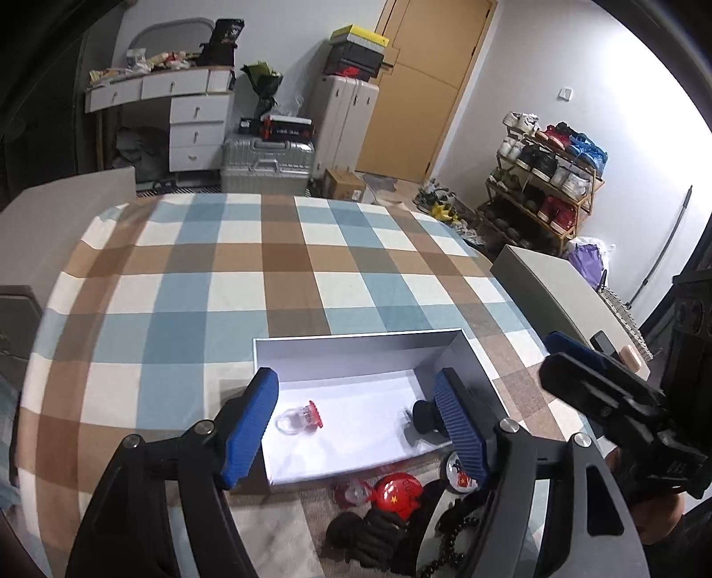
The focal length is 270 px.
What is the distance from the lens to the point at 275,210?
430mm

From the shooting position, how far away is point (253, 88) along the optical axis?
1227 mm

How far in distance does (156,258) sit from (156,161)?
5.099ft

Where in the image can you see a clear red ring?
[351,491]

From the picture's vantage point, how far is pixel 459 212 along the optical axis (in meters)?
1.882

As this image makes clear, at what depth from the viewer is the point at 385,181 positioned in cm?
210.6

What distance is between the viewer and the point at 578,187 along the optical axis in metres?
0.927

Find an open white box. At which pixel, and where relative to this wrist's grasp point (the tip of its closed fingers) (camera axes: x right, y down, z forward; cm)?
(356, 351), offset (0.0, 0.3, 8.6)

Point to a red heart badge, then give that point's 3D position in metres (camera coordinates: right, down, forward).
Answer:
[396, 491], at (0.030, 0.143, 0.172)

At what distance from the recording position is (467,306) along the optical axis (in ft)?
1.256

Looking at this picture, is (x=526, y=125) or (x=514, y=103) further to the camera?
(x=514, y=103)

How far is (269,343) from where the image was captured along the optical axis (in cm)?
18.0

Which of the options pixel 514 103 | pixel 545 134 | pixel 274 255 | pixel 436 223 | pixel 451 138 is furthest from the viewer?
pixel 451 138

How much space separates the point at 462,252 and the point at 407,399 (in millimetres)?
362

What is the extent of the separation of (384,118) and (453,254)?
1.903 metres

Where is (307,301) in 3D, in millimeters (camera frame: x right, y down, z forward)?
(-54, -3, 302)

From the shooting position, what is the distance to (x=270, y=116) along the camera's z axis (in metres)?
1.052

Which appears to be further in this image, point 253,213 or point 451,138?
point 451,138

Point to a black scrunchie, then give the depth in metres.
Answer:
[369,533], 0.120 metres

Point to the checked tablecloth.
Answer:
(285, 275)

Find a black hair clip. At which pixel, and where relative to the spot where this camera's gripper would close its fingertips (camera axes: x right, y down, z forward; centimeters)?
[422, 415], offset (5.6, 5.9, 8.1)

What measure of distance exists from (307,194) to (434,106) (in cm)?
142.6

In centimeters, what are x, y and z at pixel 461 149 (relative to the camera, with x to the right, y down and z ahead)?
(90.5, -133.5, 196.7)
